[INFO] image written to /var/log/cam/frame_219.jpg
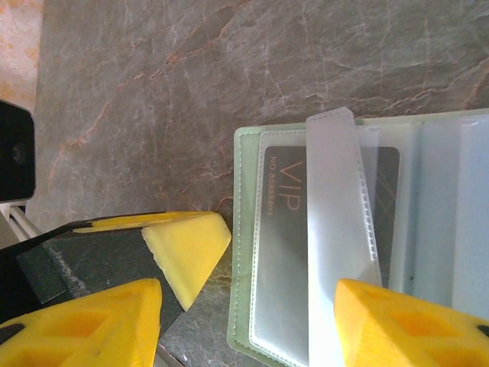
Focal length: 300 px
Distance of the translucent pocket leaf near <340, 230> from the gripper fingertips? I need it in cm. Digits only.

3.8

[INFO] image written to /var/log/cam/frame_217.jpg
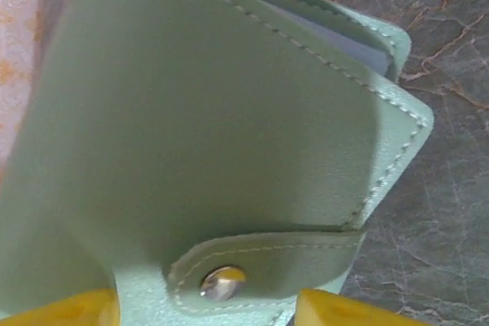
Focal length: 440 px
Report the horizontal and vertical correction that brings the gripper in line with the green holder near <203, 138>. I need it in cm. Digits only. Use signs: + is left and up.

0.1, 3.5

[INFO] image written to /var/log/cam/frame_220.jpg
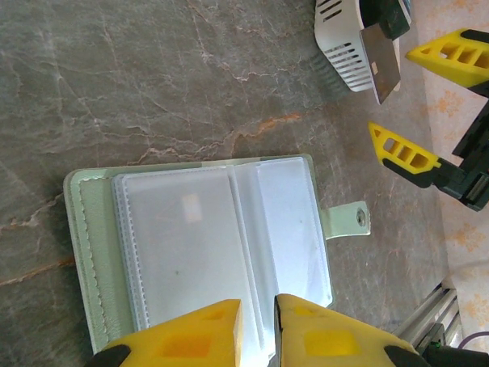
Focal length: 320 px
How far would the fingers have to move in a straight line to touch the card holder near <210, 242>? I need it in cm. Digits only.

4.5

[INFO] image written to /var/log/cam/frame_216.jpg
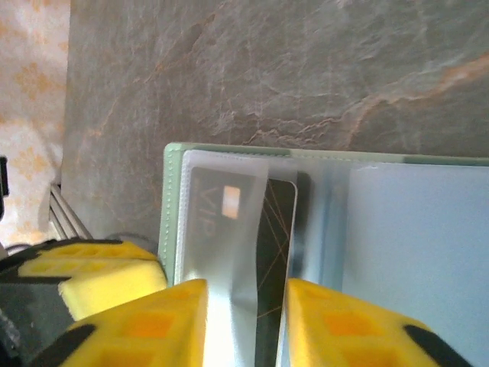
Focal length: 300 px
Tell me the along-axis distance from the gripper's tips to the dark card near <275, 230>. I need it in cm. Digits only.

1.7

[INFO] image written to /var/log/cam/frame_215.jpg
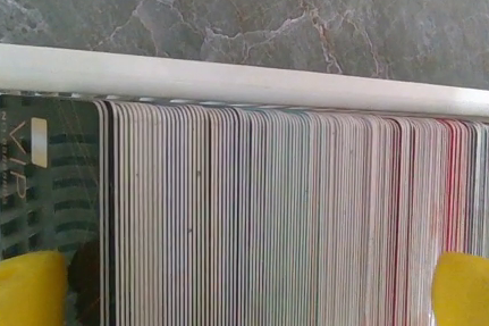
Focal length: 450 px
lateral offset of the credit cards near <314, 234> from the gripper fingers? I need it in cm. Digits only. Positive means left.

-1.4

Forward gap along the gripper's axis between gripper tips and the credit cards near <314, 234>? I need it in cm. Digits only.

1.0

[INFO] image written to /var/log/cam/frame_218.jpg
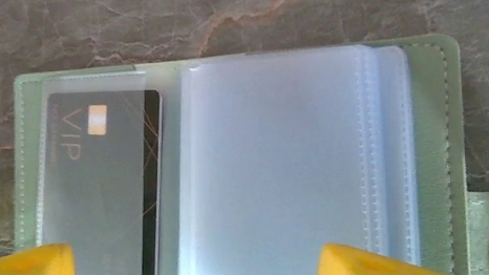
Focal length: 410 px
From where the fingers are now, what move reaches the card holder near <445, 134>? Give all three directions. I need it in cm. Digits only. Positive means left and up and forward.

-6.6, 1.9, 2.6

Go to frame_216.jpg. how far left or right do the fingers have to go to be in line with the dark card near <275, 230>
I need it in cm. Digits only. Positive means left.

-0.9

